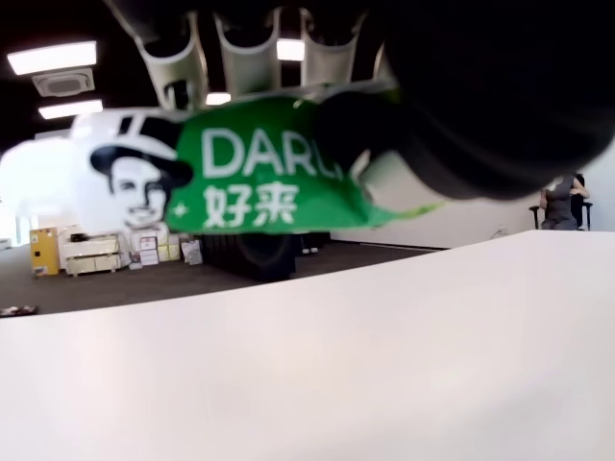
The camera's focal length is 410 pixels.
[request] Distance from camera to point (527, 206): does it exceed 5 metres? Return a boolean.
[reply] False
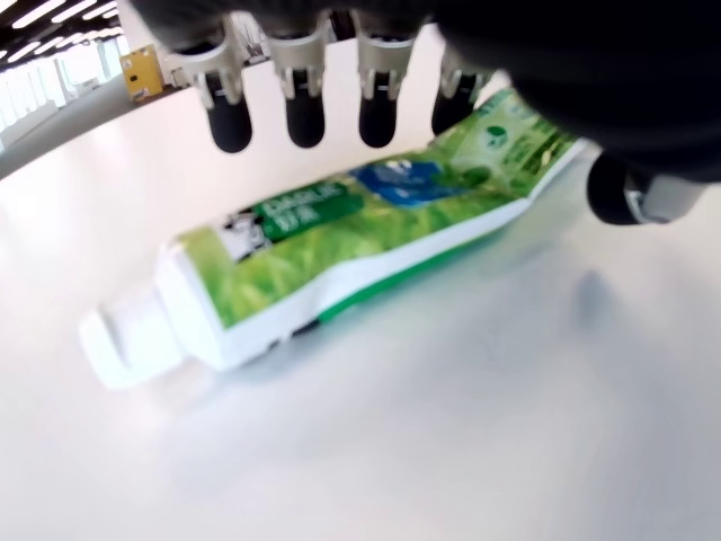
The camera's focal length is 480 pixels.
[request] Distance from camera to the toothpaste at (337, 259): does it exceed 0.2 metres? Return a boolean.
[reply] False
